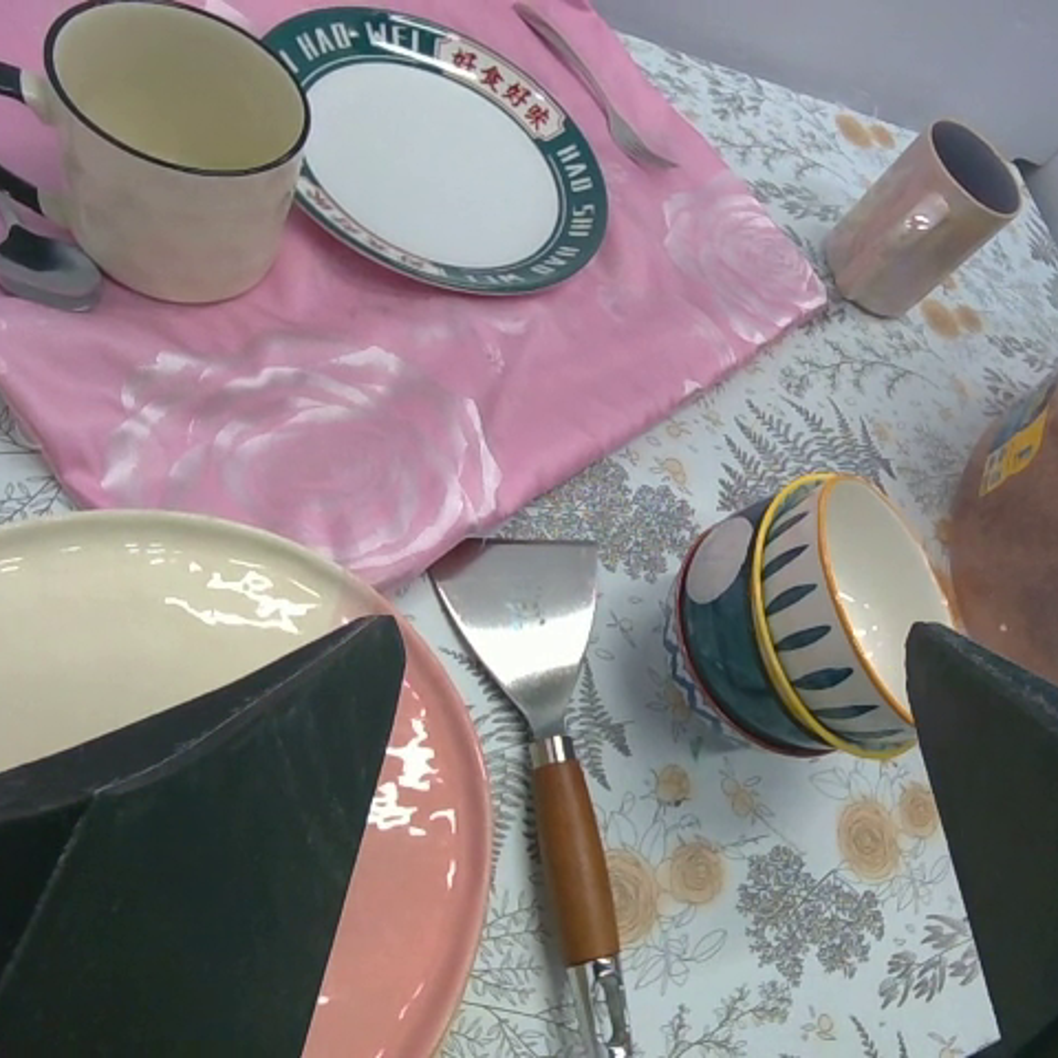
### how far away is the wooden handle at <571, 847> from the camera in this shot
342 millimeters

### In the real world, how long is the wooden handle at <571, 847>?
75 millimeters

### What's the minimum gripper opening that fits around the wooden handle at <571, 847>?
24 millimeters

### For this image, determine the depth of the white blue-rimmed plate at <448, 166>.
485 millimeters

